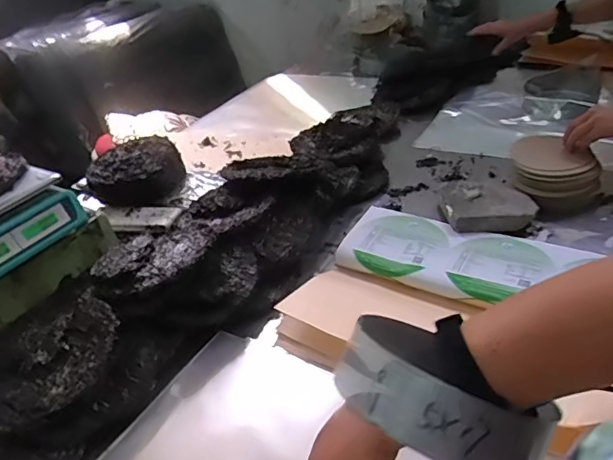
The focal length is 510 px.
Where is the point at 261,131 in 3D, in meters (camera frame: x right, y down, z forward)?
(-0.127, -0.280, 1.441)

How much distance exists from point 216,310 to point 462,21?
132.7 cm

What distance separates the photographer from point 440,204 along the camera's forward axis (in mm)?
958

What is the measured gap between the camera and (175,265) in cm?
78.1

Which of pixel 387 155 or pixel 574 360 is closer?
pixel 574 360

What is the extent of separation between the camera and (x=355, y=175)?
1.061 m

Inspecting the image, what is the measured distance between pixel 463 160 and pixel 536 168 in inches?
8.28

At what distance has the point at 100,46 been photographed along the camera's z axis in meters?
2.035

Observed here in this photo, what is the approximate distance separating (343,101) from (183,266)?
3.034ft

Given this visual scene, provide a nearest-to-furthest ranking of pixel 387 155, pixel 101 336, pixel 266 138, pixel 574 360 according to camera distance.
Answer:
pixel 574 360, pixel 101 336, pixel 387 155, pixel 266 138

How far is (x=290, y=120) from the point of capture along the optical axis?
1.487 meters

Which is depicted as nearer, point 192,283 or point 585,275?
point 585,275

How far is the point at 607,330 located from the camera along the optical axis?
307 mm

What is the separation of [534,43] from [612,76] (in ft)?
0.735

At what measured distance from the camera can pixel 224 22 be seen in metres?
2.592

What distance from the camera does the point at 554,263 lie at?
764 mm

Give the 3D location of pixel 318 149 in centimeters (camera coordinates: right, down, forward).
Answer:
(2.7, -18.3, 115.5)

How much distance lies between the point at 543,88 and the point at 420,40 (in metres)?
0.688

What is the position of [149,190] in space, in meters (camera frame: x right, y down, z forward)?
(-0.346, -0.088, 1.117)

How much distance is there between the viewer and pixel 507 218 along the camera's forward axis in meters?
0.851

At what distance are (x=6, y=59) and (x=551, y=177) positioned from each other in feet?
7.500

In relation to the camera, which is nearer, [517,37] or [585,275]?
[585,275]

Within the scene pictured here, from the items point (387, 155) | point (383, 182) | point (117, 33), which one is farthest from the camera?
point (117, 33)
